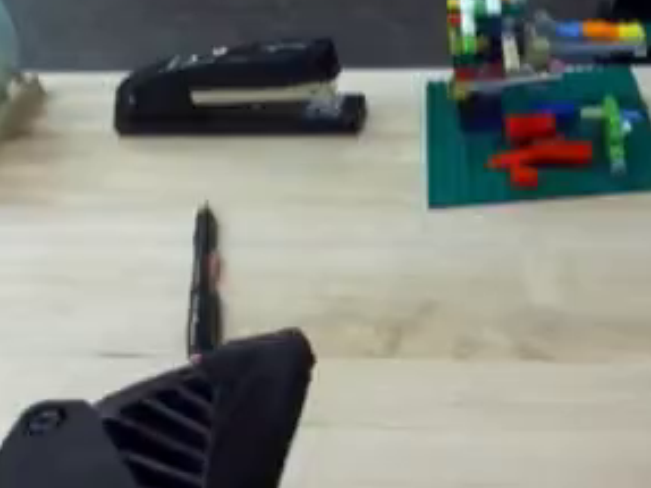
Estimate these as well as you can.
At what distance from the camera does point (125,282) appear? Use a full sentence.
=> The distance between the camera and point (125,282) comes out to 52.7 cm.
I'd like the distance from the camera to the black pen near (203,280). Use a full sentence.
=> The camera is separated from the black pen near (203,280) by 50.3 cm.
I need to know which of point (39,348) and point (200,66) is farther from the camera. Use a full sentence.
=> Of point (39,348) and point (200,66), the more distant from the viewpoint is point (200,66).
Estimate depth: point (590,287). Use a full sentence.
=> Point (590,287) sits 45.0 cm from the camera.
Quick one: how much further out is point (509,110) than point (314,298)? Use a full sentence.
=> Measured from the camera, point (509,110) sits behind point (314,298) by 8.1 cm.
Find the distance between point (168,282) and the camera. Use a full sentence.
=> From the viewpoint of this photo, point (168,282) is 52.0 cm away.
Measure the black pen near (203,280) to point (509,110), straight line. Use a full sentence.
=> The direct distance between the black pen near (203,280) and point (509,110) works out to 23.5 cm.
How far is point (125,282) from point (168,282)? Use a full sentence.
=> Going straight from point (125,282) to point (168,282) covers 2.6 cm.
